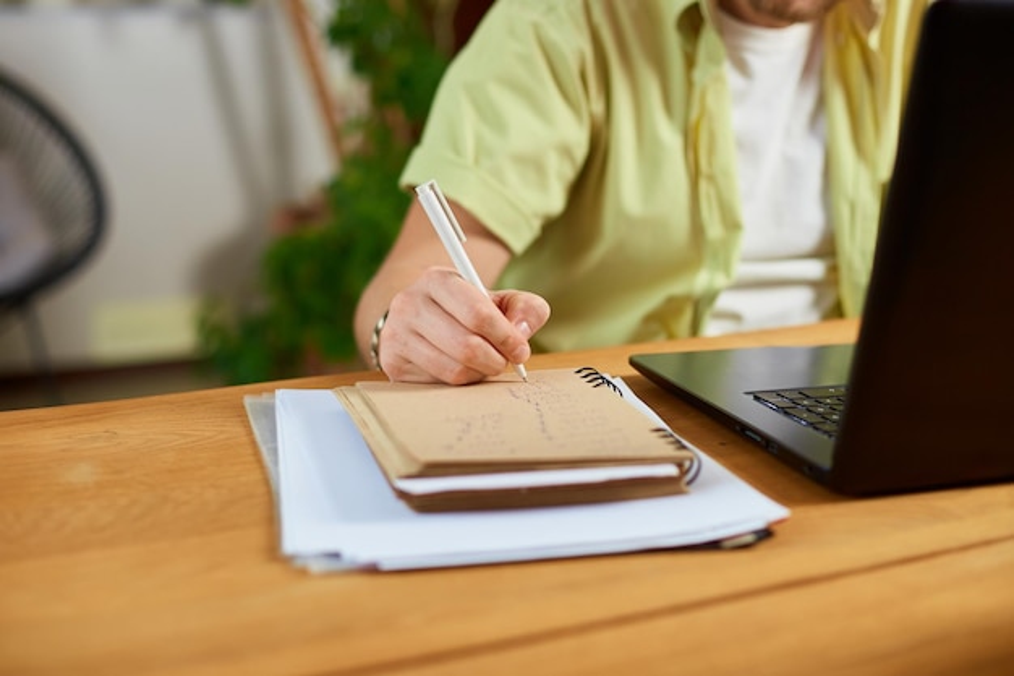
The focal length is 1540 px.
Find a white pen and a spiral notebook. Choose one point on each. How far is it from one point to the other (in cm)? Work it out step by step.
White pen: at (454, 240), depth: about 106.2 cm
Spiral notebook: at (517, 443), depth: about 86.1 cm
Gap across the image: about 13.3 cm
Depth gap = 106.2 - 86.1 = 20.1 cm
Distance = sqrt(gap across the image^2 + depth gap^2) = sqrt(13.3^2 + 20.1^2) = 24.1 cm
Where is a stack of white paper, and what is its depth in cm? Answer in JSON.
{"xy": [402, 535], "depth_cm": 80.5}
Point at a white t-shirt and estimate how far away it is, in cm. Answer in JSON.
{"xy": [779, 179], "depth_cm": 151.5}
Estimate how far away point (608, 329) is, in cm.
146.8
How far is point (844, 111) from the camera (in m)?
1.523
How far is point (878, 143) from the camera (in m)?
1.521
